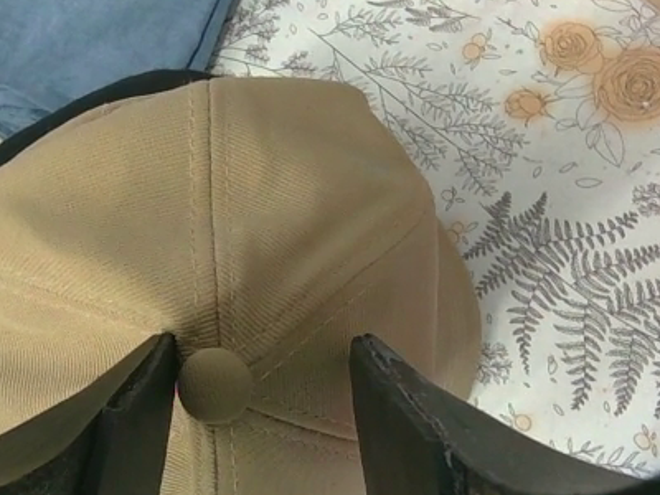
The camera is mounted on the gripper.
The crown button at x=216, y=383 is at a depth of 14 cm.
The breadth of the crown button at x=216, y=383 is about 2 cm.
